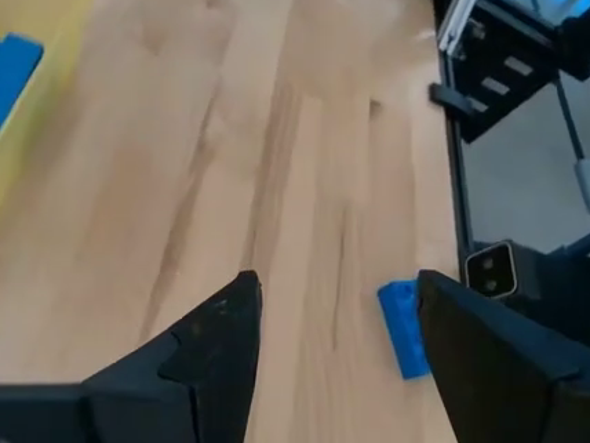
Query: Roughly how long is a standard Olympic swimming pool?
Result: 50 metres.
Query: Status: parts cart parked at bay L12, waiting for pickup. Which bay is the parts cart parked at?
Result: Bay L12.
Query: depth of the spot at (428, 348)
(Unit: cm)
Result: 9.8 cm
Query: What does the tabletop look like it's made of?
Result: It looks like it's made of light-coloured wood.
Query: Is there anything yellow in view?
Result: Yes, at the upper left.
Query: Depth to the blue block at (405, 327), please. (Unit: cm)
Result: 29.6 cm
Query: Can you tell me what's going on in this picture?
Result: A dark two-fingered gripper hovers over a wooden surface with a small blue block near its right finger and a yellow object at the upper left.
